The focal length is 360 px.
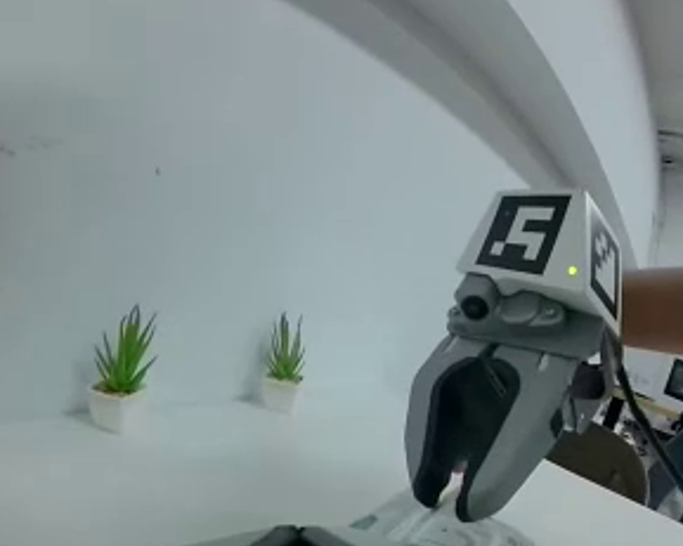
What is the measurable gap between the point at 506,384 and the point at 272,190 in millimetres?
388

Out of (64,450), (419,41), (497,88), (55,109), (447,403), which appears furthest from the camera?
(497,88)

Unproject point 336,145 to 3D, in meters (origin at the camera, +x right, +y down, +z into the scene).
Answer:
(-0.005, -0.196, 0.553)

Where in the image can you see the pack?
(502, 540)

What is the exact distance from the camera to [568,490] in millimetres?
379

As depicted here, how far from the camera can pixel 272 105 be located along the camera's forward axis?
0.47m

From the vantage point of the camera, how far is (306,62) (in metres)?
0.50

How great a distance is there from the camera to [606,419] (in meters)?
1.68

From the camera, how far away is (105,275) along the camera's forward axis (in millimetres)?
347

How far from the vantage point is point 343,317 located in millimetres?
598

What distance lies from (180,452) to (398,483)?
23.7cm

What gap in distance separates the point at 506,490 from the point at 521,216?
16.1 cm

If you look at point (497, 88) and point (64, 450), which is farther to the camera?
point (497, 88)

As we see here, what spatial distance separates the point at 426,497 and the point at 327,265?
16.23 inches

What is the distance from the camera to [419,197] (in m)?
0.70

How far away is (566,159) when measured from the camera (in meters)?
1.16

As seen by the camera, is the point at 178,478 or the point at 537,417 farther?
the point at 178,478

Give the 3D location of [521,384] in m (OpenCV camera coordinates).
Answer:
(0.103, 0.059, 0.187)
